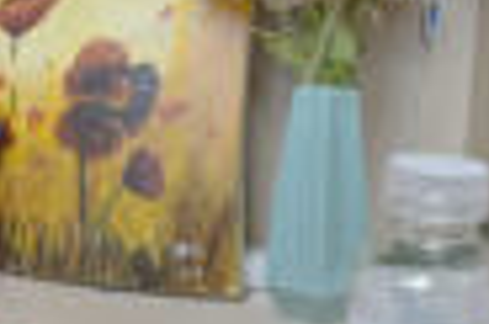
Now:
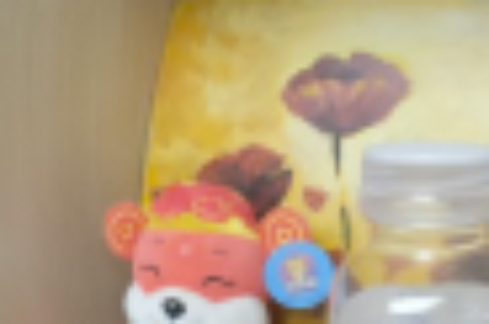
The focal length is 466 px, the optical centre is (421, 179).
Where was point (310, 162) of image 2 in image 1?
[0, 56]
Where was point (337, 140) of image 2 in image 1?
[15, 39]
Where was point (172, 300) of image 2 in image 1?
out of view
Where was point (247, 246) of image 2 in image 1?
out of view
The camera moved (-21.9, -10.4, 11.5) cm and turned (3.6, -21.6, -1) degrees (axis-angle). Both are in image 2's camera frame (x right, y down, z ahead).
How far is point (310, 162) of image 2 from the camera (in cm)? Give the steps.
Same point in image 1: (0, 56)
Lens distortion: too large to triangulate
Estimated depth: about 37.5 cm
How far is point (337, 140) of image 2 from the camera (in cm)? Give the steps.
Same point in image 1: (15, 39)
Lens distortion: too large to triangulate
Estimated depth: about 37.4 cm
